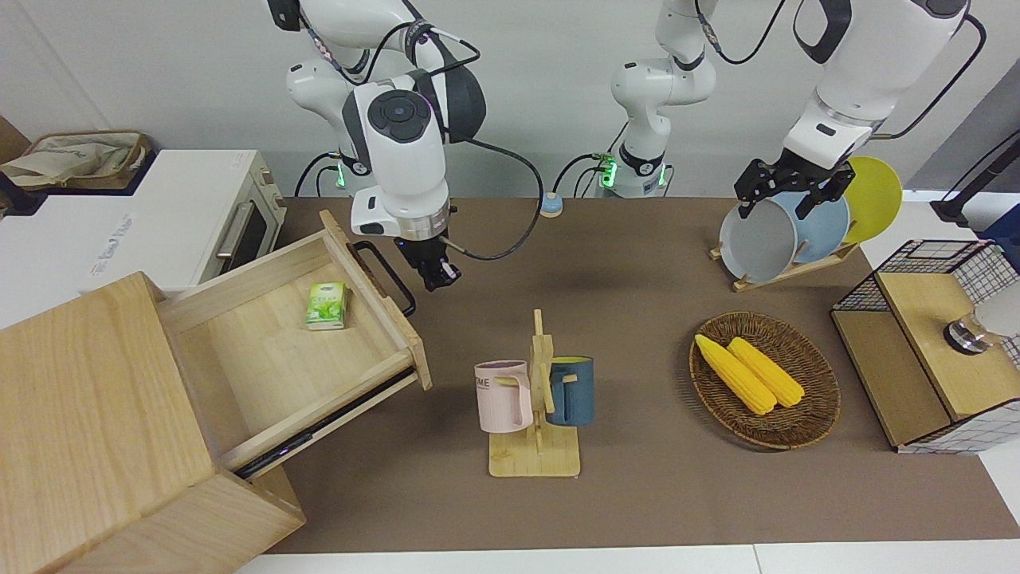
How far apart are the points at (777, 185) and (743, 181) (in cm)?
4.6
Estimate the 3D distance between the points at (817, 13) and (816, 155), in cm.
16.6
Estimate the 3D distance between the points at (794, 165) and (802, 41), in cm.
15.1
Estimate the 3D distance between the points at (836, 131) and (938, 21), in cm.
13.0
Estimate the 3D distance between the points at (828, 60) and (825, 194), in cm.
22.1
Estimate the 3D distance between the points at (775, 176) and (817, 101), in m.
0.118
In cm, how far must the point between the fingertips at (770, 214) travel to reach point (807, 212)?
5.1
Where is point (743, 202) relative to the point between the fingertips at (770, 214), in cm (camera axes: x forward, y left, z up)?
-2.4, 5.4, 1.6
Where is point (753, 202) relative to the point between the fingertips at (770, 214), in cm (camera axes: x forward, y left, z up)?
-4.5, 4.9, 1.2
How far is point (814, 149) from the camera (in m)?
0.580
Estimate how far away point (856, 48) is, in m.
0.533
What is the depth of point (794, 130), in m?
0.592
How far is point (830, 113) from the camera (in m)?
0.583
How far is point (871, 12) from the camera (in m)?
0.515
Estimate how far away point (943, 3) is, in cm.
47.4
